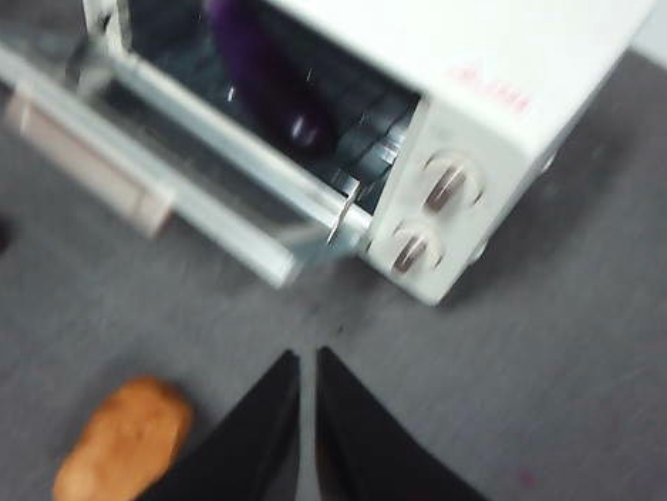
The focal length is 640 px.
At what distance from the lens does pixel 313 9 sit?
35.9 centimetres

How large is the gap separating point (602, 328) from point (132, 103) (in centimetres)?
43.9

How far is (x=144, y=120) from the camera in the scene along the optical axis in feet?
1.814

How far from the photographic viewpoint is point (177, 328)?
1.511 feet

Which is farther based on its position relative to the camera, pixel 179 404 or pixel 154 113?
pixel 154 113

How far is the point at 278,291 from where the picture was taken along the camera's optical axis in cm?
49.3

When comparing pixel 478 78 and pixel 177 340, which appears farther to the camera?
pixel 177 340

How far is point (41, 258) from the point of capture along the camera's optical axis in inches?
18.39

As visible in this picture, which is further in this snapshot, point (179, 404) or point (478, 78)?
point (179, 404)

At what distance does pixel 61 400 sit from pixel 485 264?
34.0cm

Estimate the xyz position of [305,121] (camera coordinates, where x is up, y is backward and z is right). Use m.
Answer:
(0.094, -0.463, -0.021)

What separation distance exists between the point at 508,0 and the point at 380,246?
185 millimetres

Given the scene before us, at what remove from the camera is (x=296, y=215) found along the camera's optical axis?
532mm

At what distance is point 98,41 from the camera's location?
53.3 centimetres

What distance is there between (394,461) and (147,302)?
41.0cm

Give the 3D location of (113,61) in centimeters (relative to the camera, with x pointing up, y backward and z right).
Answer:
(16.3, -54.1, -19.1)

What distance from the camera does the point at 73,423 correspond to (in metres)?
0.413

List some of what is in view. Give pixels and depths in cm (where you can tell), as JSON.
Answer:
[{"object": "dark purple eggplant", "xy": [266, 66]}, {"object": "table", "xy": [578, 301], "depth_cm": 54.2}]
